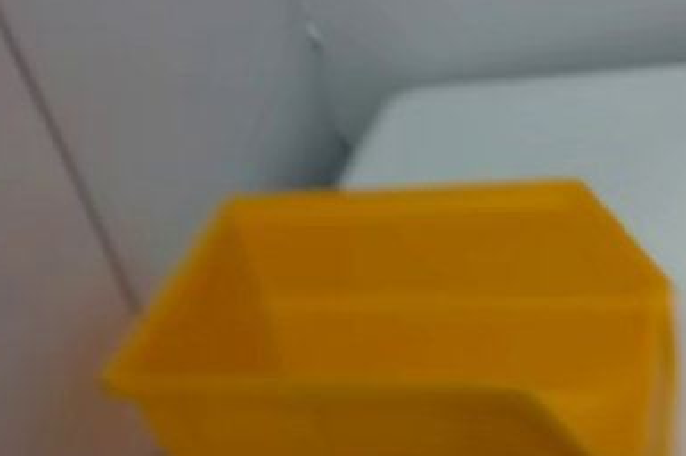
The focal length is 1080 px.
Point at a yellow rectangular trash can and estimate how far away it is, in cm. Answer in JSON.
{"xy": [344, 341], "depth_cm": 56.8}
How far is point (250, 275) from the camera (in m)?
0.556
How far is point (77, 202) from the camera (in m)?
0.534
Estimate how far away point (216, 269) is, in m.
0.527
